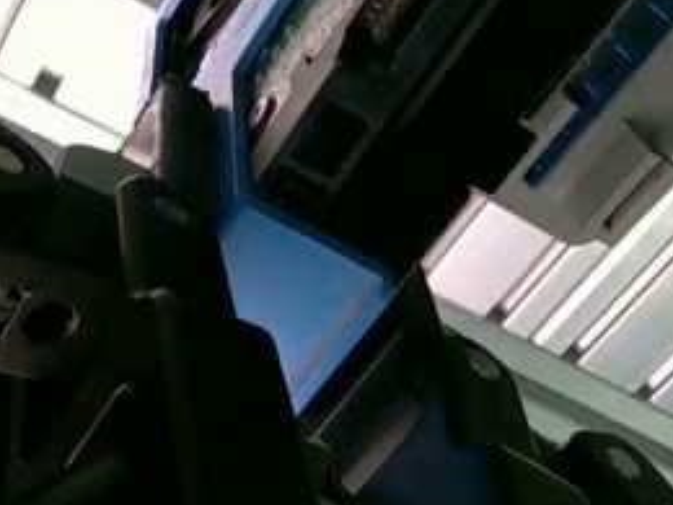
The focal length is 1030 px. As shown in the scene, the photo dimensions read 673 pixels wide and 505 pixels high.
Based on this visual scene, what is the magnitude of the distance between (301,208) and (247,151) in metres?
0.012

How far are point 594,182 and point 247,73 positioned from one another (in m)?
0.239

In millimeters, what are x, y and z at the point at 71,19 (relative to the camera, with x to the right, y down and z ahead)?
(-90, -79, 339)

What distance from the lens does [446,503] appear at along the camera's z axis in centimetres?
10.6

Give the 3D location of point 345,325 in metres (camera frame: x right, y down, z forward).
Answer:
(0.001, 0.010, 0.137)

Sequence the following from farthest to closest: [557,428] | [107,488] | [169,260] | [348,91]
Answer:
[557,428] > [348,91] > [169,260] > [107,488]

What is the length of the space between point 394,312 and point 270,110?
32 mm

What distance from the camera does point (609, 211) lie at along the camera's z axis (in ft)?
1.199

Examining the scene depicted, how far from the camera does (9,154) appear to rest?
10.7 centimetres

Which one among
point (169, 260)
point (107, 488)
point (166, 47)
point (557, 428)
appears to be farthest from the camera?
point (557, 428)

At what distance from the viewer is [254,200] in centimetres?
12.9

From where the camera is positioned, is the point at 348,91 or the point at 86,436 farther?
the point at 348,91

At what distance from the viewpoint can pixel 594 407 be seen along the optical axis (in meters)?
0.452

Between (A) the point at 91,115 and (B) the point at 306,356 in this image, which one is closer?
(B) the point at 306,356

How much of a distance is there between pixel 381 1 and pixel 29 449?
66 millimetres

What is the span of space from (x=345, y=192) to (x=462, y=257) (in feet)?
0.905

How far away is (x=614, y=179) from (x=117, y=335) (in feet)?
0.963

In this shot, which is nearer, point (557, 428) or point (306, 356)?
point (306, 356)

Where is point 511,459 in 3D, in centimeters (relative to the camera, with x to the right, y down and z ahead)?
(1.7, 2.1, 10.5)

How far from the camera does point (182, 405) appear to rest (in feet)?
0.269

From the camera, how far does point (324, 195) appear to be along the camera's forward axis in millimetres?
133

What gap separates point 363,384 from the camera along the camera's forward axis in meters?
0.135

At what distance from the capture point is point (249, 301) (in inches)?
5.29
